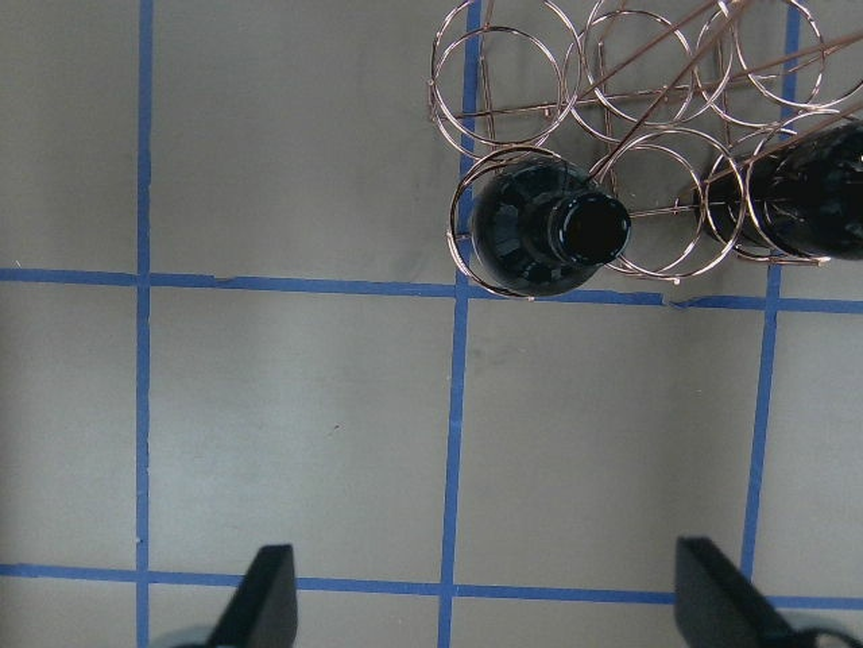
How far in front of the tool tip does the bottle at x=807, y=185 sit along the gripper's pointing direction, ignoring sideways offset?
Roughly 17.4 cm.

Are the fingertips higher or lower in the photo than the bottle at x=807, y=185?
Lower.

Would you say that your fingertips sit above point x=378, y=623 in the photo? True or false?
True.

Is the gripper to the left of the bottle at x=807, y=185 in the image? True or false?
True.

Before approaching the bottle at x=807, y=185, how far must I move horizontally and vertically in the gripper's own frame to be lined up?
18.1 cm right / 11.5 cm up.

